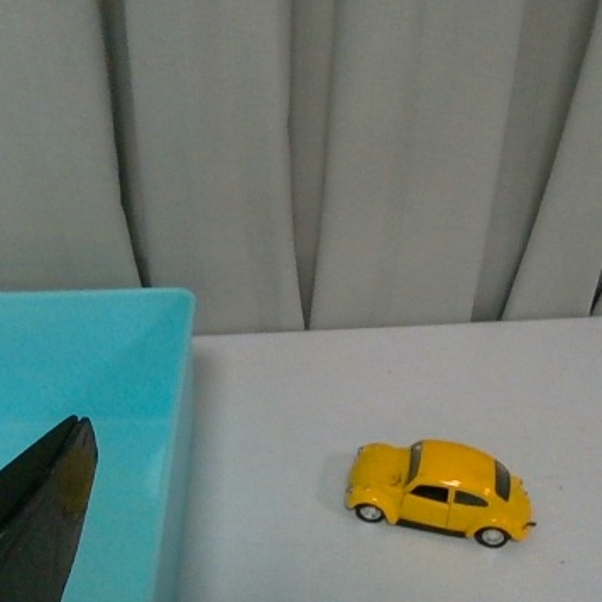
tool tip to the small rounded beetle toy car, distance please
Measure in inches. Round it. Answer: 12 inches in a straight line.
